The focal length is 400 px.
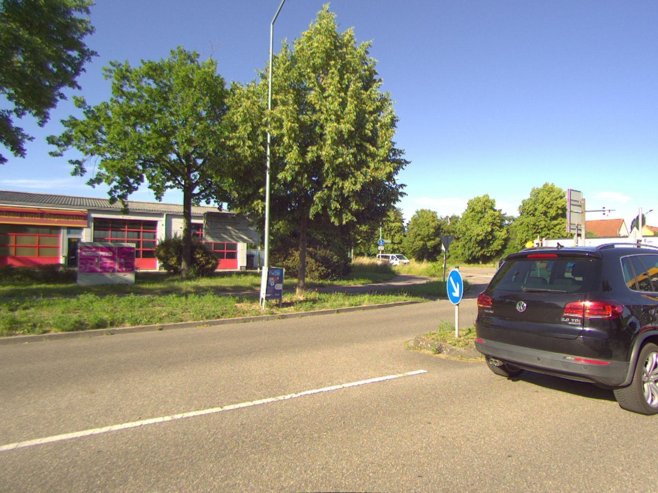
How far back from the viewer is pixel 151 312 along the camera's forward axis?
9.85 m

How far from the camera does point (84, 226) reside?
27268mm

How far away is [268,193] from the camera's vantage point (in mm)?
13682

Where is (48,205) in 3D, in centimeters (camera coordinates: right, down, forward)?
(-1764, -250, 2609)

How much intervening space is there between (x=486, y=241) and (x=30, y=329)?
68.4 meters

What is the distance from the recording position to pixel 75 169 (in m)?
16.8

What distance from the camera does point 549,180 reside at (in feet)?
200

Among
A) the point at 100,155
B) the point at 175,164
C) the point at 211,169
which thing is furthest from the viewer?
the point at 175,164

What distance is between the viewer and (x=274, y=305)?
1162 cm

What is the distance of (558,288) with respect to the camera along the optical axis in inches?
159

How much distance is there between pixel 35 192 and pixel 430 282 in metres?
29.7

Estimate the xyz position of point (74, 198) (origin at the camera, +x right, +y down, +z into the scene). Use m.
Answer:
(-18.13, -3.30, 29.50)

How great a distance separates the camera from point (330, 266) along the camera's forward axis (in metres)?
22.6

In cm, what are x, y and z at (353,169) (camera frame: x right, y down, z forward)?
(74, -219, 1203)

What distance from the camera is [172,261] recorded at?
785 inches

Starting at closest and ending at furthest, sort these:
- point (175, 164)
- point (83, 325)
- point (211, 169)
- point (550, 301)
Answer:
1. point (550, 301)
2. point (83, 325)
3. point (211, 169)
4. point (175, 164)

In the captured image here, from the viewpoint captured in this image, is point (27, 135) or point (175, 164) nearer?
point (27, 135)

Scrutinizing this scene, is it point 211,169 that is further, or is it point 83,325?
point 211,169

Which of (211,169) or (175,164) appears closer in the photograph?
(211,169)

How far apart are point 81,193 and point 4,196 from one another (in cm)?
876

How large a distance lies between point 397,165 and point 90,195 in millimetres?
30279

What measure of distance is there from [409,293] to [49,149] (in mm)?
15859

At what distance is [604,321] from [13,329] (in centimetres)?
990
